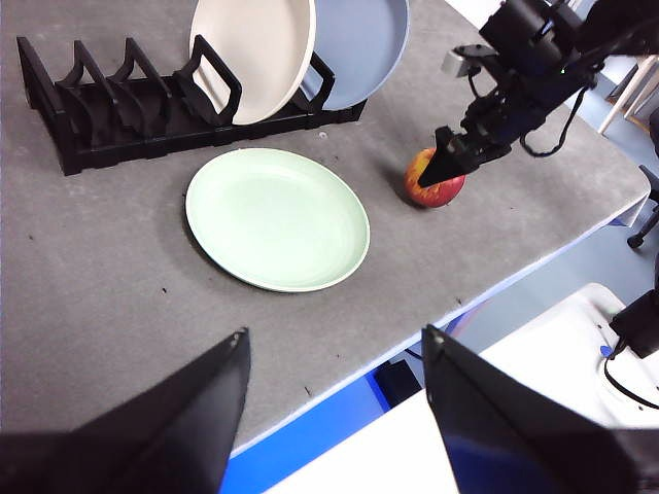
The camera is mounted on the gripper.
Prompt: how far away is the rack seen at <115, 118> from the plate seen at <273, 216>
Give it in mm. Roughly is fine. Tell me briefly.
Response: Just about 185 millimetres.

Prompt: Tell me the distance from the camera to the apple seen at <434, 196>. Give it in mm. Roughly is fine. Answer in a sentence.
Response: It's roughly 594 millimetres from the lens.

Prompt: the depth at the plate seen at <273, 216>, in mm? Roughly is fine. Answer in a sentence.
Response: The depth is 517 millimetres.

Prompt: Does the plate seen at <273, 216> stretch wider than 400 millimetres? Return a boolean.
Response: false

